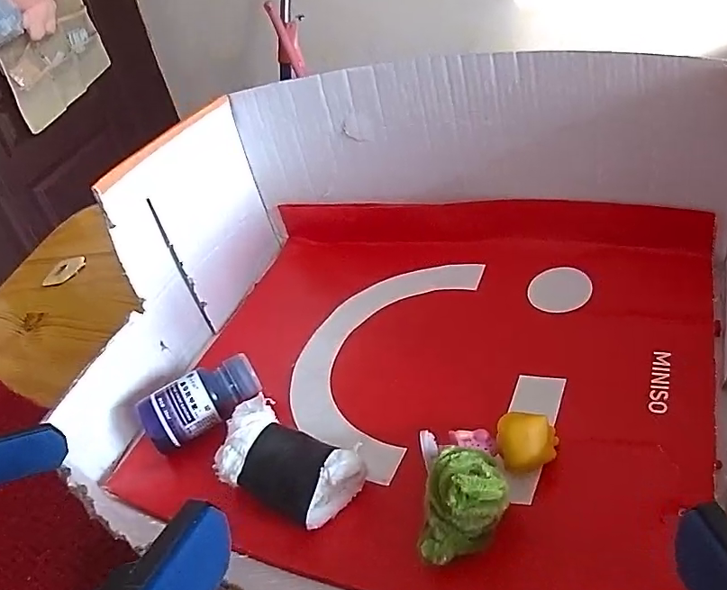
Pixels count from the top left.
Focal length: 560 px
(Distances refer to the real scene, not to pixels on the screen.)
Going straight from pixel [515, 161] to pixel [581, 165] covers 34 millimeters.
Pixel [581, 165] sits 255 millimeters from the camera.
The nearer to the camera, of pixel [152, 413] and pixel [497, 175], is pixel [152, 413].
Pixel [492, 276] has a depth from the camera of 285 millimeters.
